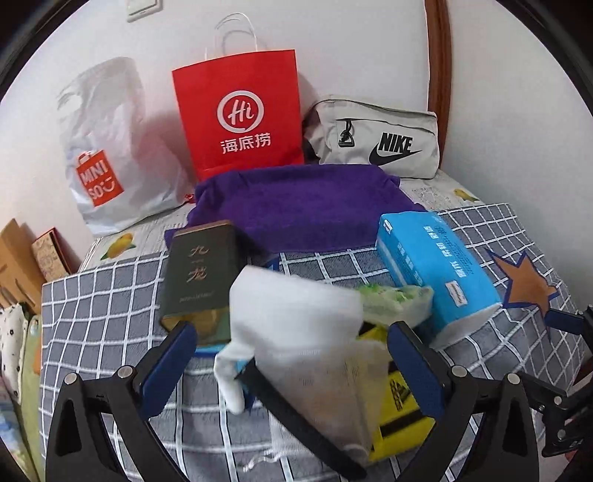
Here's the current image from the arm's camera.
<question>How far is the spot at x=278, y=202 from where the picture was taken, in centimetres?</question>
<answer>37.8 centimetres.</answer>
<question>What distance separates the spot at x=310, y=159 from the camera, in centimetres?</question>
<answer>49.6 centimetres.</answer>
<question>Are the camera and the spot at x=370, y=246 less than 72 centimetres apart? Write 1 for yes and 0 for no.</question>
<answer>1</answer>
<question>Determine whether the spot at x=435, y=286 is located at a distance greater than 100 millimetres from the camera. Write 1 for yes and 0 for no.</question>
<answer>1</answer>
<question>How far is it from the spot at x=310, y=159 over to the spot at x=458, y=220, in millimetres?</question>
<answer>345 millimetres.</answer>
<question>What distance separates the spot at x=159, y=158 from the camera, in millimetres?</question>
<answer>335 millimetres.</answer>
